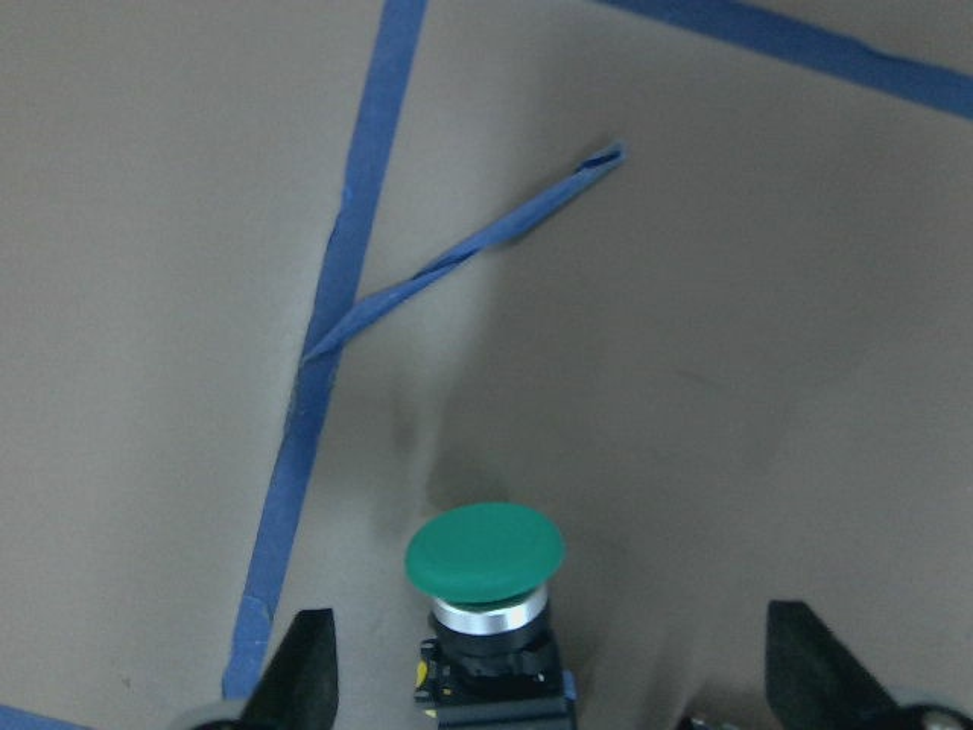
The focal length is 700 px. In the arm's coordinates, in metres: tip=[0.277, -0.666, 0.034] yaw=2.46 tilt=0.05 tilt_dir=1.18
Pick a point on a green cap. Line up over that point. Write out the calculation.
Green cap: at (491, 551)
Going straight down, the gripper lands at: (543, 606)
Error right in the image ≈ -0.011 m
Error up in the image ≈ 0.013 m
Image right, in the arm's axes = (cos(yaw), sin(yaw)) = (cos(2.46), sin(2.46)) = (-0.777, 0.630)
Image up, in the arm's axes = (-sin(yaw), cos(yaw)) = (-0.630, -0.777)
Move = error right * image right + error up * image up = -0.011 * (-0.777, 0.630) + 0.013 * (-0.630, -0.777) = (0.000, -0.017) m
Goal = tip + move = (0.277, -0.666) + (0.000, -0.017) = (0.277, -0.683) m
Length of the move = sqrt(0.000^2 + (-0.017)^2) = 0.017 m
Lined up before moving (within 0.02 m)? 0.017 < 0.02, so yes
